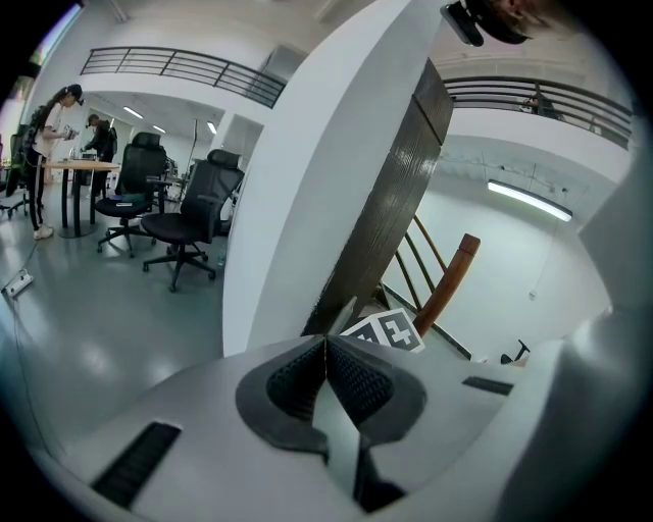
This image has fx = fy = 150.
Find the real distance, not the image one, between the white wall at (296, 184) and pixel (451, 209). Close to 301.1 centimeters.
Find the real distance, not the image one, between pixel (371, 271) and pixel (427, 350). Close to 200.3 centimeters.
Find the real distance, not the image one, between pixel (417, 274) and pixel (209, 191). Close to 303.7 centimeters.
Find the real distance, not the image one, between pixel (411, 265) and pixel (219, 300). Close to 277.9 centimeters.
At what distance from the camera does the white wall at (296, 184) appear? 16.5 centimeters.
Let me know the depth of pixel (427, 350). I'd say 152.4 centimeters.
